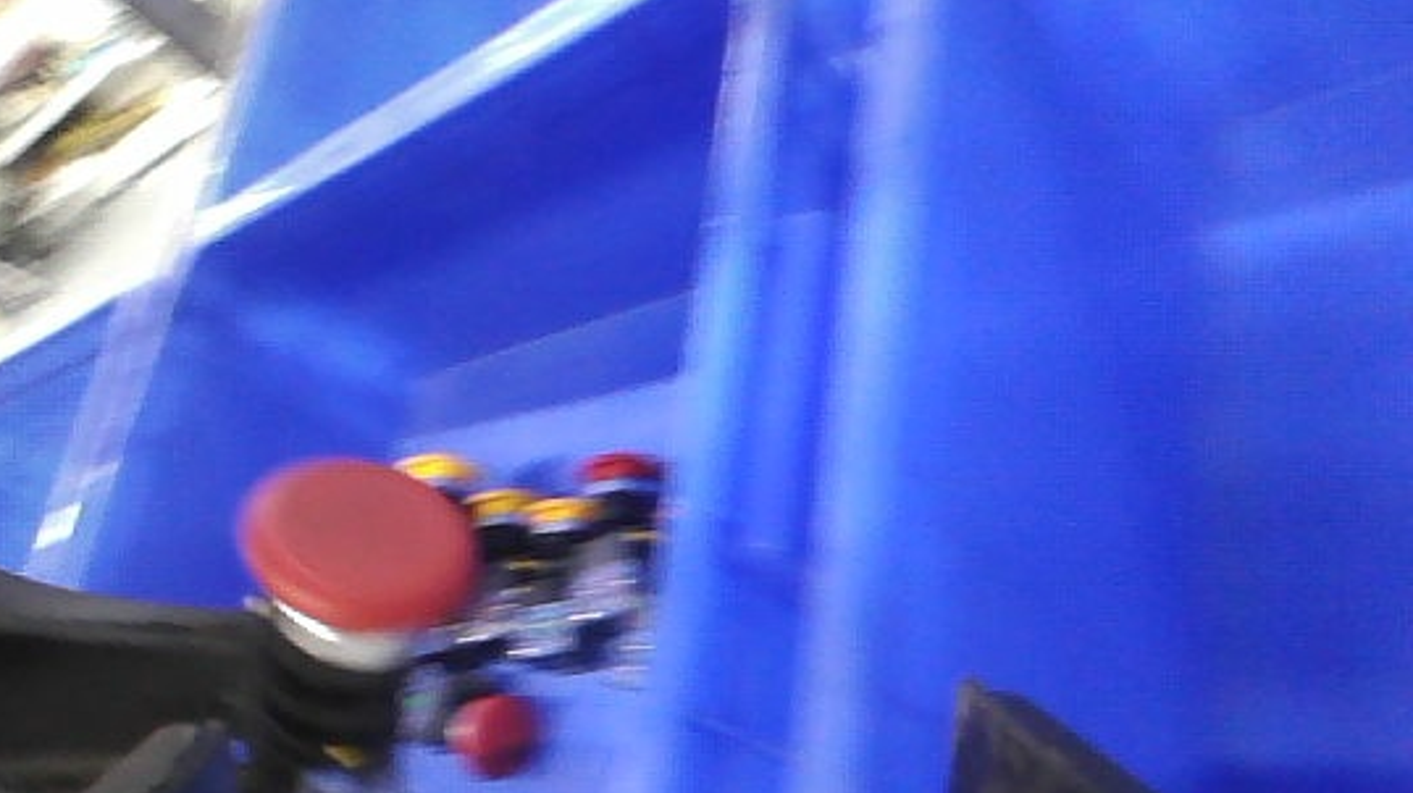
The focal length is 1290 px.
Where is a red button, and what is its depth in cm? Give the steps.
Position in the image: (347, 539)
Endpoints: (242, 546), (471, 546)
Size in pixels = 471 − 242 = 229 px
True size ≈ 3.7 cm
Distance from the camera = focal length × true size / size in pixels = 1290 × 3.7 / 229 = 20.8 cm
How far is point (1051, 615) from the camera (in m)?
0.321
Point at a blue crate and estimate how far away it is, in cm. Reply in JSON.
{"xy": [1117, 487], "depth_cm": 35.7}
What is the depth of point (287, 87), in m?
0.764
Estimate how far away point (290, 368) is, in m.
0.733
